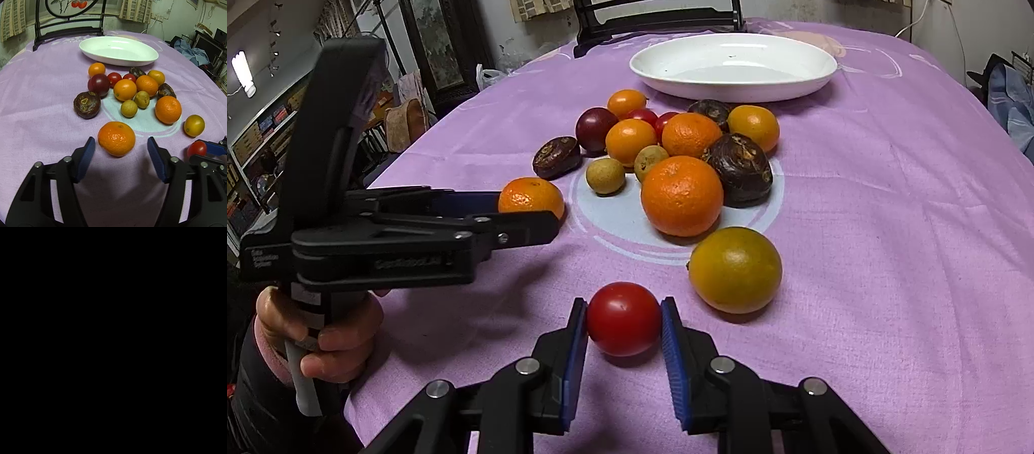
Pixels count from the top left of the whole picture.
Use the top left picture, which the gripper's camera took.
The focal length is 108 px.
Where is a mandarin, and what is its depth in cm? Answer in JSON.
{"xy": [116, 138], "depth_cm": 10.7}
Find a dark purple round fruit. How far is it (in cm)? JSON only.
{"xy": [99, 85], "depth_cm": 16.4}
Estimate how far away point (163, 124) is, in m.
0.167
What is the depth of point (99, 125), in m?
0.147
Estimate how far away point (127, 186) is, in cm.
10.1
